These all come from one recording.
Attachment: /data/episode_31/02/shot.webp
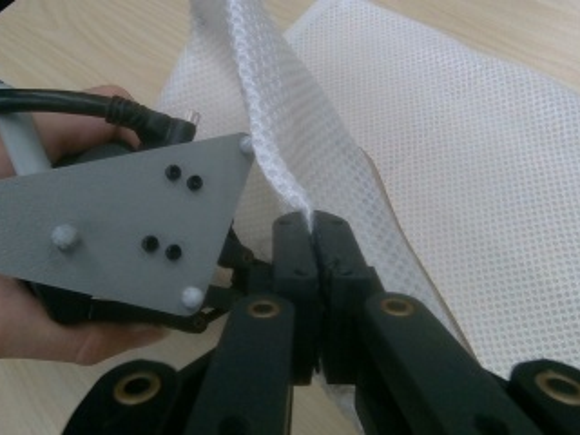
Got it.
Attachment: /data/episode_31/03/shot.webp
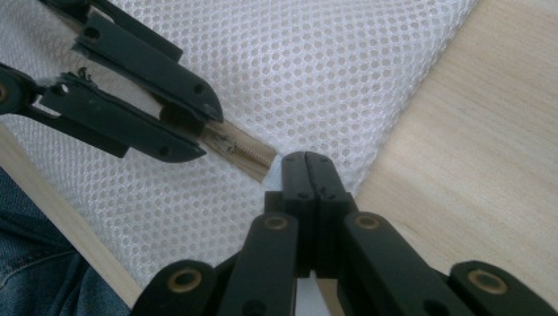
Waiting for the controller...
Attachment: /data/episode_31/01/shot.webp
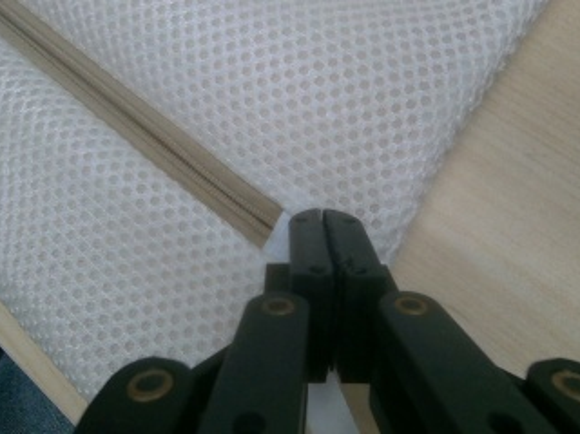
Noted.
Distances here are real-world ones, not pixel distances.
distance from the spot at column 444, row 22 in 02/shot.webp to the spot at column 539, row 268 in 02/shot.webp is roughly eight inches
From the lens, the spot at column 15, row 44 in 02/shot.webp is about fifteen inches away.
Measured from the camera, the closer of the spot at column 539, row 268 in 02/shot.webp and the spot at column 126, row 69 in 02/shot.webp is the spot at column 539, row 268 in 02/shot.webp.
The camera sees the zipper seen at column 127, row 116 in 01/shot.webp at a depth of four inches.
